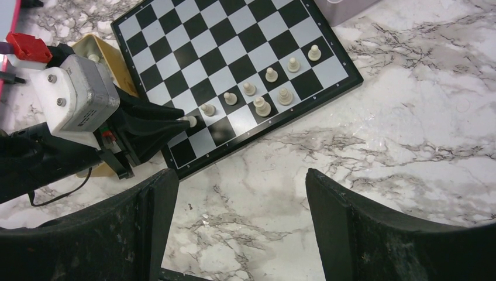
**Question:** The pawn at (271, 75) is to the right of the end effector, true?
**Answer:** yep

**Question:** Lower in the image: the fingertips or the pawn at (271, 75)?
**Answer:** the fingertips

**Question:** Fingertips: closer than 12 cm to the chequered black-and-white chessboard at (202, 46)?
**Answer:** nope

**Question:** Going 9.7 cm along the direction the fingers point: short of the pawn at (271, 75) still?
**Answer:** yep

